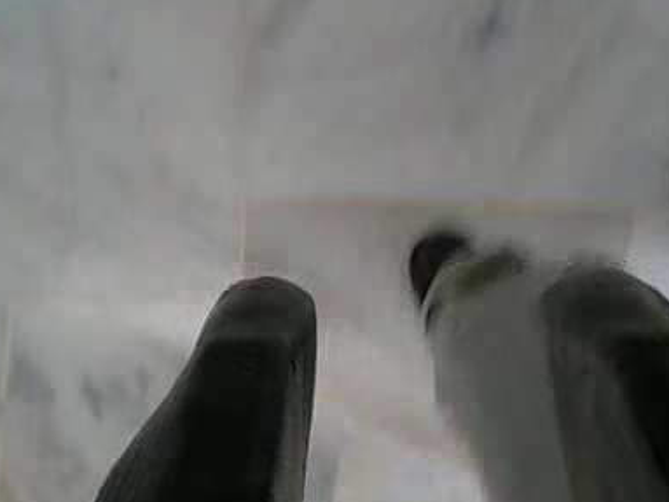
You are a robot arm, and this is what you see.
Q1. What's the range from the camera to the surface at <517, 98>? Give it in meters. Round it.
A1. approx. 0.59 m

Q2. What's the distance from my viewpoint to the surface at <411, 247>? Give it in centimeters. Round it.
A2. approx. 62 cm

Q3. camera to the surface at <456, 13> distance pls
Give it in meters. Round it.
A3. approx. 0.59 m

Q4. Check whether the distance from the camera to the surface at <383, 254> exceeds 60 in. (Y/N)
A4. N

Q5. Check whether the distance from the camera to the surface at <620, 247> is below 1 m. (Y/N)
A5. Y

